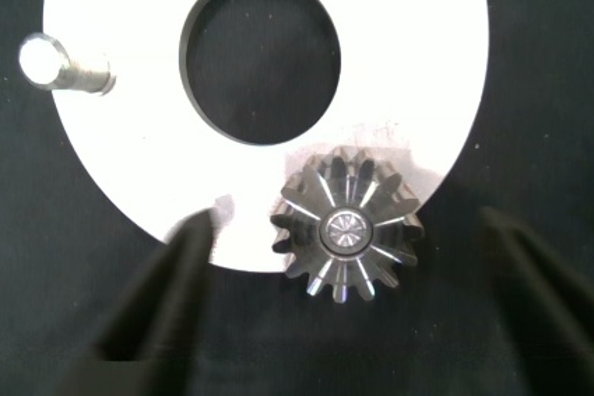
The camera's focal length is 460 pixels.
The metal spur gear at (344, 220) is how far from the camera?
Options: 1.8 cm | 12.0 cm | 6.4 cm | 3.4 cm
12.0 cm
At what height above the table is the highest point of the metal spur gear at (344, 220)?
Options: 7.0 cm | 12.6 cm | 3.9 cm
3.9 cm
